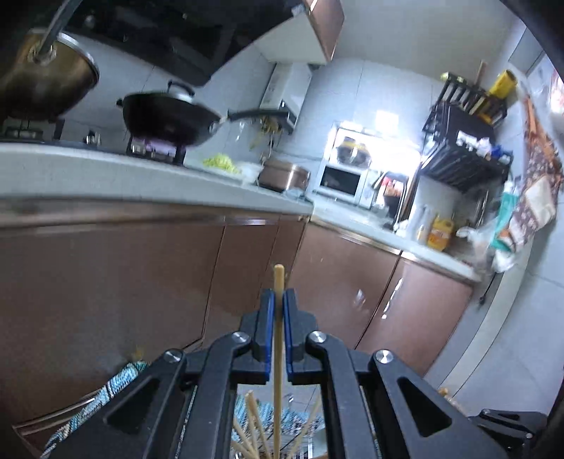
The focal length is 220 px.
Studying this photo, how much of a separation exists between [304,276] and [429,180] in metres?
1.098

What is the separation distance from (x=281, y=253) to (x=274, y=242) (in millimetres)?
115

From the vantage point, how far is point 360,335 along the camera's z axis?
91.0cm

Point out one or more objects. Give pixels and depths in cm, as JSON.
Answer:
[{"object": "long wooden chopstick", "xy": [279, 353], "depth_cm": 11.7}]

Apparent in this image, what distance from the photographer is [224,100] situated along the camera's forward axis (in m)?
0.945

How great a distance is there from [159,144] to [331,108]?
1396 millimetres

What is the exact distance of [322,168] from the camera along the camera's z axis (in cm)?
145.9

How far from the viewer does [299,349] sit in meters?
0.074

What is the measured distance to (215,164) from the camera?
0.832 meters

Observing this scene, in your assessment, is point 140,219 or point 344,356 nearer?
point 344,356

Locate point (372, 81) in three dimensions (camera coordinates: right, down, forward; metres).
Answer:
(0.741, -1.234, 1.263)

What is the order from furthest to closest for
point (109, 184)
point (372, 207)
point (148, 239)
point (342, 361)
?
point (372, 207), point (148, 239), point (109, 184), point (342, 361)

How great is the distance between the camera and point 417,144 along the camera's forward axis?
3.959ft

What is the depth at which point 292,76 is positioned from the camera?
1.122m

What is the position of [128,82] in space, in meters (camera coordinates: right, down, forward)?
(-0.536, -0.552, 0.475)

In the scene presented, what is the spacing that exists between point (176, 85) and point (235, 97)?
644mm

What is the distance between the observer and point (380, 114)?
1.287 m

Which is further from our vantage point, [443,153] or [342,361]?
[443,153]
